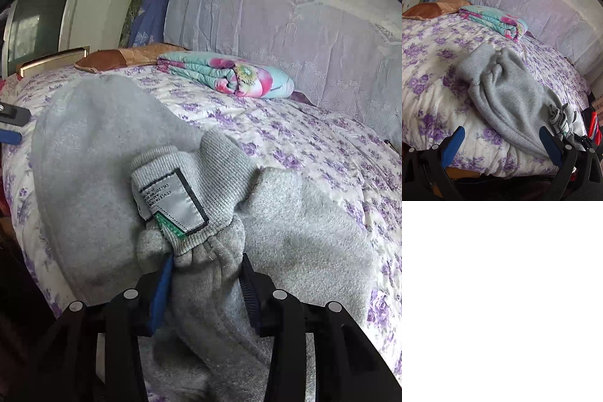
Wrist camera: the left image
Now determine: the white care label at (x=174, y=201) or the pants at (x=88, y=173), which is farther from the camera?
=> pants
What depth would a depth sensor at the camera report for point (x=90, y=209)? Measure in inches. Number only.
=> 5.5
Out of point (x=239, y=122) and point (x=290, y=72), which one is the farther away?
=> point (x=290, y=72)
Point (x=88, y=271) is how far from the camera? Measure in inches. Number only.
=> 4.4
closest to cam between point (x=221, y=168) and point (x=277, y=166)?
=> point (x=221, y=168)
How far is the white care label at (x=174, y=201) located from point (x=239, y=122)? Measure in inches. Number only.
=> 12.4
